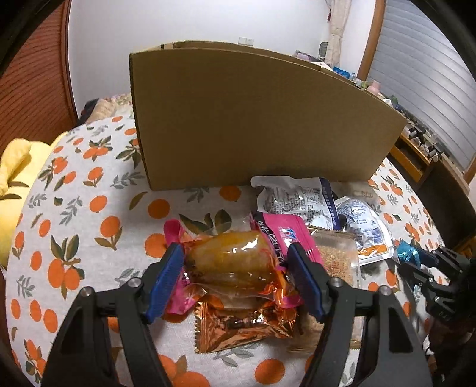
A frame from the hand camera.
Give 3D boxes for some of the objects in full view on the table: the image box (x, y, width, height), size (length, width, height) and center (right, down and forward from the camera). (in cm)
1. shiny brown wrapped snack: [195, 302, 101, 51], [5.7, 3.4, 2.2], [0.4, 8.0, 8.6] cm

